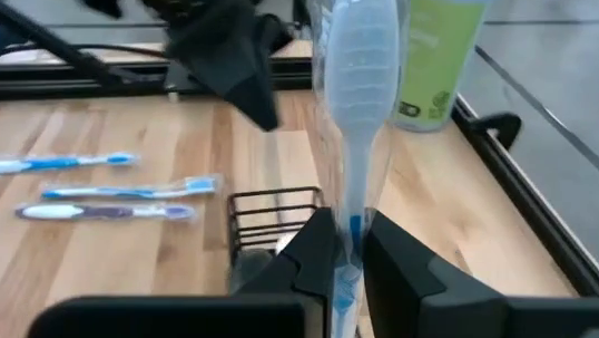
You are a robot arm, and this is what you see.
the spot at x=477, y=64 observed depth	258cm.
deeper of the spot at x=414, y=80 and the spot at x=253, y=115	The spot at x=414, y=80.
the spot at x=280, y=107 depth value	55cm.
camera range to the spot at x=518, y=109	218cm.
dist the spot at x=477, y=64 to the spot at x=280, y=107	252cm.
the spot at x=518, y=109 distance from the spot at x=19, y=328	250cm.
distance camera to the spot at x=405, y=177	45cm.
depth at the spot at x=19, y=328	31cm.
